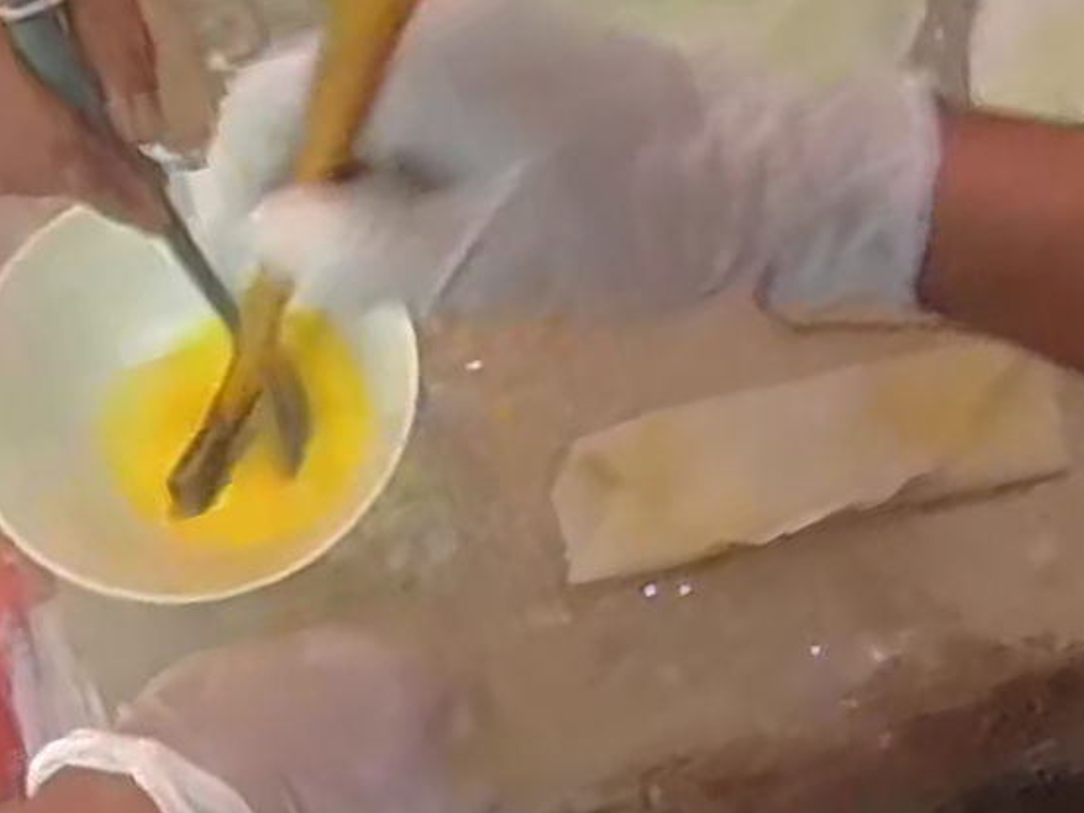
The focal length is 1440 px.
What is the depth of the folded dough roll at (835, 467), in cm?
53.3
